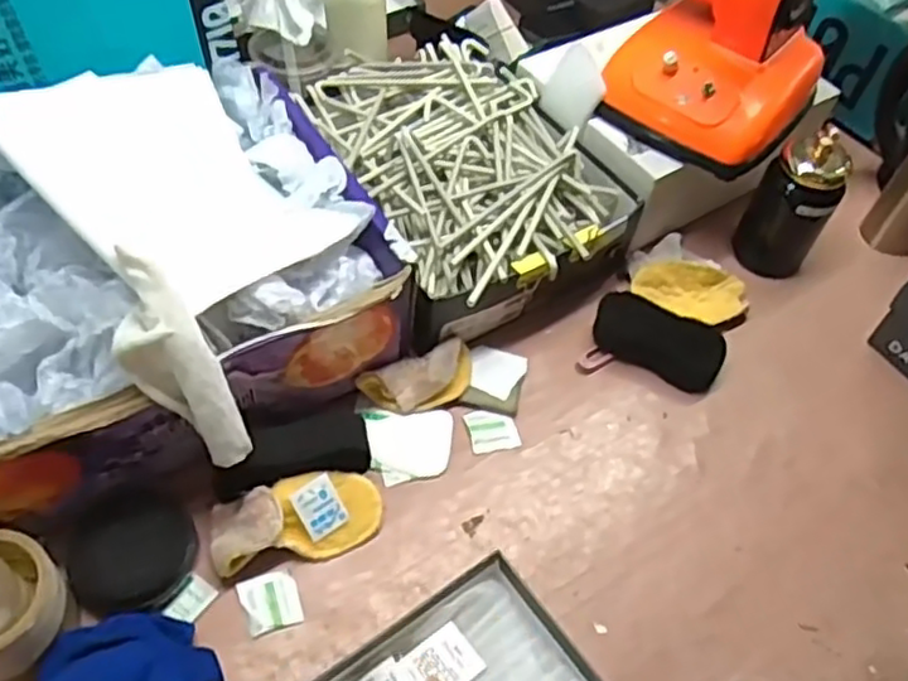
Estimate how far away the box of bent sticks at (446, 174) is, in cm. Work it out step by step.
Edges: (357, 63), (488, 331)
Actual size ≈ 31.0 cm
Size in the image = √((488 - 357)² + (331 - 63)²) = 298 px
Focal length ≈ 800 px
Depth = focal length · actual size / size in the image = 800 · 31.0 / 298 = 83.2 cm
